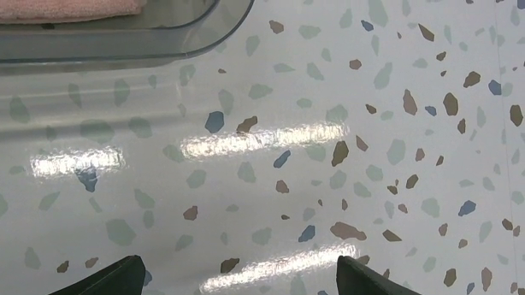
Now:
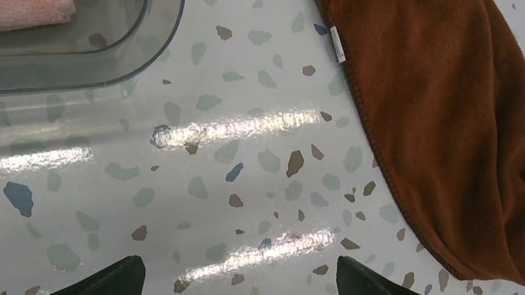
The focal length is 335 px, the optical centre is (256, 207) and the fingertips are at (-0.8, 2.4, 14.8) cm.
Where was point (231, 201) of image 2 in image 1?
[277, 187]
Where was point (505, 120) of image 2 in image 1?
out of view
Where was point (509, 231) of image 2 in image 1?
out of view
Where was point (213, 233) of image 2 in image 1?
[259, 216]
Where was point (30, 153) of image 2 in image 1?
[97, 133]
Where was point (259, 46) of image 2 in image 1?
[309, 40]
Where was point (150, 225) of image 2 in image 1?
[201, 206]
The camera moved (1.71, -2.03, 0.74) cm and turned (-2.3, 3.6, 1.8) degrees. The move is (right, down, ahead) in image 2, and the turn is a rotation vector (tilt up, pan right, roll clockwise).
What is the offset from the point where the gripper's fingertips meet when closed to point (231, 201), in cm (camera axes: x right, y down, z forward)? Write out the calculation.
Match in image 1: (277, 187)
Lens distortion: small
With the camera's turn undone = (277, 187) rotated by (2.3, -3.6, -1.8) degrees = (255, 173)
Disparity in y = 173 − 201 = -28 px
Pixels from centre = 173 − 207 = -34 px
Depth = (focal length × move down − pixels from centre × move ahead) / disparity = (335 × (-2.03) − (-34) × 0.74) / (-28) = (-680.05 − (-25.16)) / (-28) = -654.89 / (-28) = 23.4 cm
Right of the camera = (x − centre x) × depth / focal length = (231 − 256) × 23.4 / 335 = -1.7 cm
Down from the camera = (y − centre y) × depth / focal length = (201 − 207) × 23.4 / 335 = -0.4 cm
From the fingertips = (right, down, depth) − fingertips = (-1.7, -0.4, 23.4) − (-0.8, 2.4, 14.8) = (-0.9, -2.8, 8.6) cm
If I closed now, would that point be between the fingertips? no
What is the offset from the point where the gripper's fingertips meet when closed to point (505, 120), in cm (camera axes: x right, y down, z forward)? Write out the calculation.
Match in image 1: out of view, so can't triangulate
Estimated depth ≈ 25.9 cm
Right of the camera ≈ 19.6 cm
Down from the camera ≈ -6.8 cm
From the fingertips = (right, down, depth) − fingertips = (19.6, -6.8, 25.9) − (-0.8, 2.4, 14.8) = (20.4, -9.2, 11.1) cm
If I closed now, would that point be between the fingertips? no
